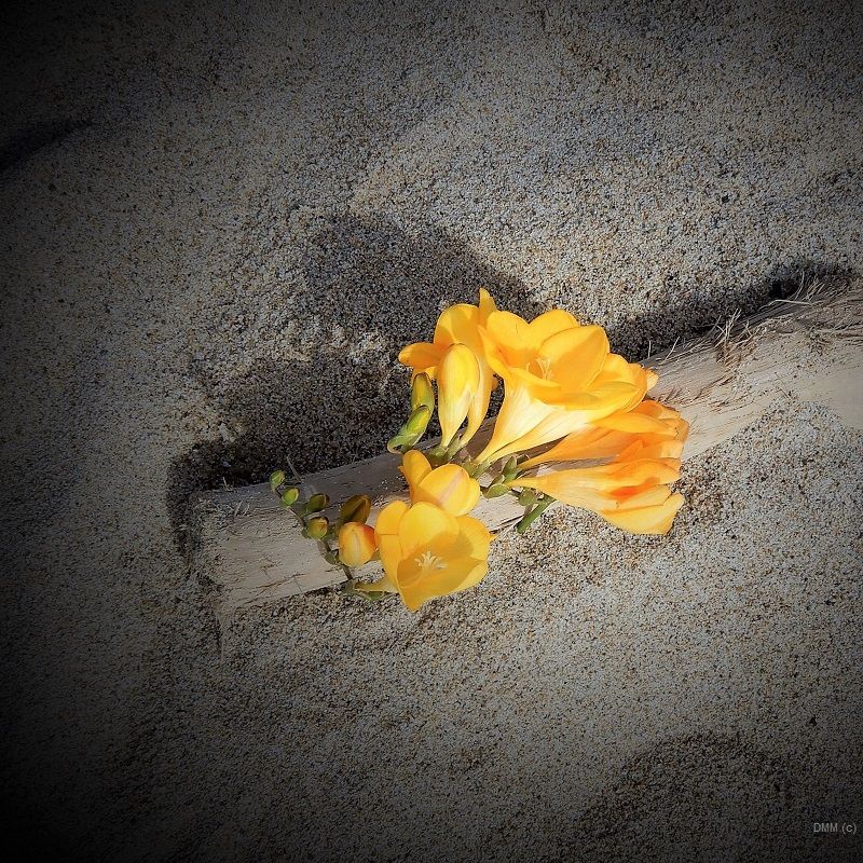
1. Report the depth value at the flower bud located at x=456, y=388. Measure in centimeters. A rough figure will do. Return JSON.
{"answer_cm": 26}
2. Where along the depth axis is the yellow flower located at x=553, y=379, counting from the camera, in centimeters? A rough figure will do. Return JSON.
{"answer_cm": 26}
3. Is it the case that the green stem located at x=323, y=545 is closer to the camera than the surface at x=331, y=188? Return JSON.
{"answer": true}
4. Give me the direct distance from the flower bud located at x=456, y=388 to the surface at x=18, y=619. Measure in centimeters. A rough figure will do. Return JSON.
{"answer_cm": 24}
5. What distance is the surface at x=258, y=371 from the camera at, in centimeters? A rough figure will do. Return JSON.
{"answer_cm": 37}
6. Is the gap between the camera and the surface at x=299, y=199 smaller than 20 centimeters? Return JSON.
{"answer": false}
